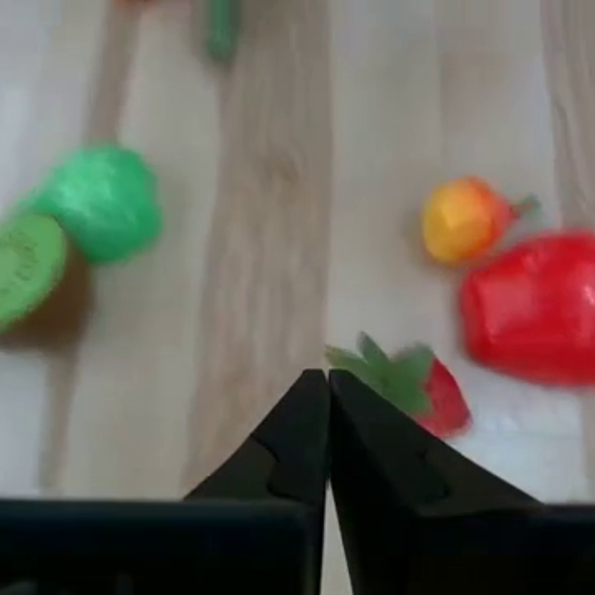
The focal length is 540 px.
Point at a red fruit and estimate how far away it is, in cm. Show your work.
Location: (552, 298)
Opposite edges: (551, 235), (551, 384)
Span in the image = 384 − 235 = 149 px
Physical span ≈ 4.9 cm
Distance from the camera = focal length × physical span / span in the image = 540 × 4.9 / 149 = 17.8 cm
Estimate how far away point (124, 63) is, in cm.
24.1
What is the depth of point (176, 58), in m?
0.240
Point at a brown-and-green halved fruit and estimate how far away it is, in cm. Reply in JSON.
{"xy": [17, 283], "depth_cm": 17.2}
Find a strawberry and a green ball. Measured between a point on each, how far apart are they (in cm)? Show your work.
Strawberry: pixel (410, 379), depth ≈ 18.4 cm
Green ball: pixel (98, 192), depth ≈ 19.6 cm
Difference in the image plane ≈ 13.0 cm
Depth difference = 19.6 − 18.4 = 1.2 cm
Straight-line distance = √(difference in the image plane² + depth difference²) = √(13.0² + 1.2²) = 13.1 cm
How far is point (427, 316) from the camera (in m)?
0.194
